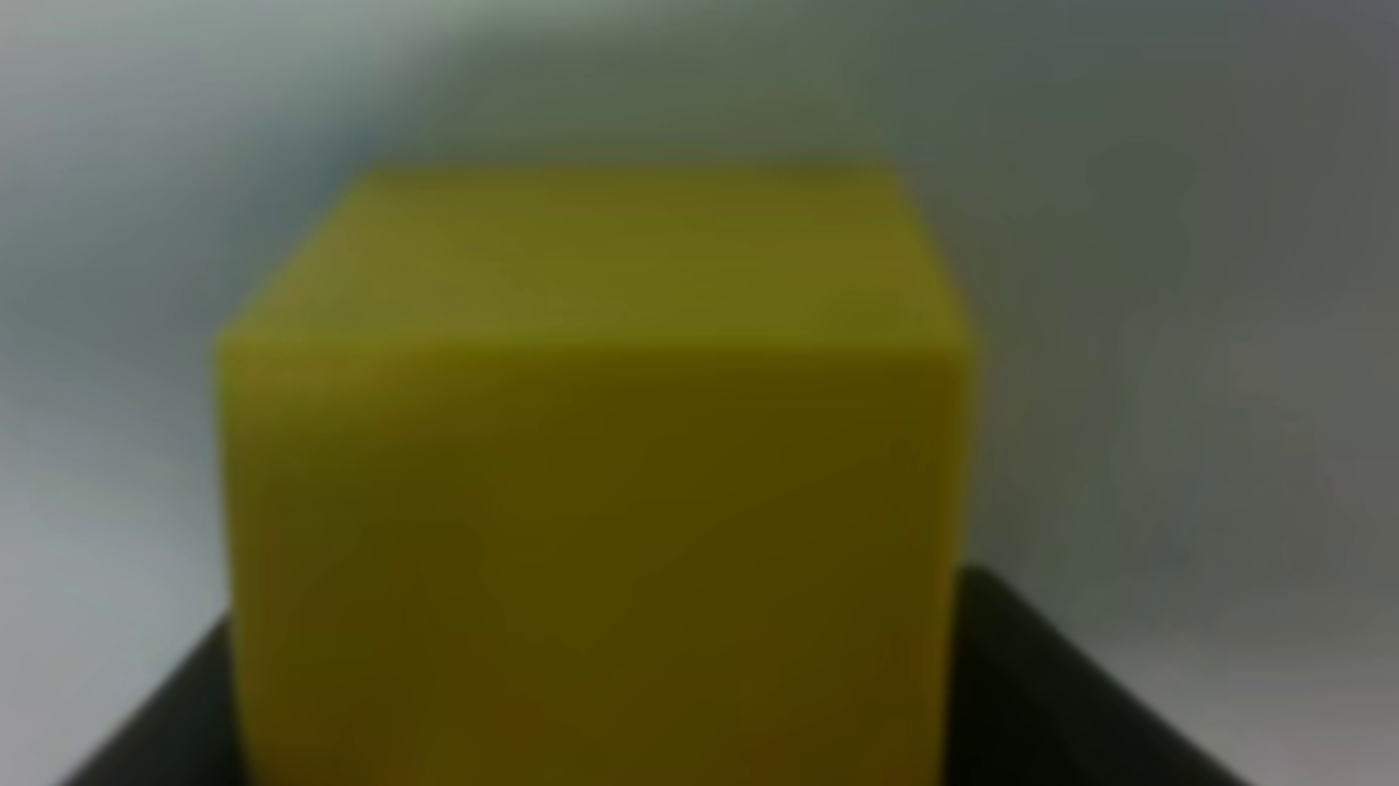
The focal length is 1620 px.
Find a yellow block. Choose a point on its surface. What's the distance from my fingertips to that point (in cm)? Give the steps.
Where the fingertips would meet: at (582, 653), depth ≈ 12.0 cm
Yellow block: at (600, 514), depth ≈ 9.7 cm
Ahead = object depth - fingertip depth = 9.7 - 12.0 = -2.3 cm
Right of the fingertips ≈ 0.1 cm
Down from the fingertips ≈ -1.4 cm
Distance = √(ahead² + right² + down²) = √((-2.3)² + 0.1² + (-1.4)²) = 2.7 cm
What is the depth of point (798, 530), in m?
0.097
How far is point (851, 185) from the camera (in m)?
0.125
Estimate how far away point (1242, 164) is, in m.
0.121
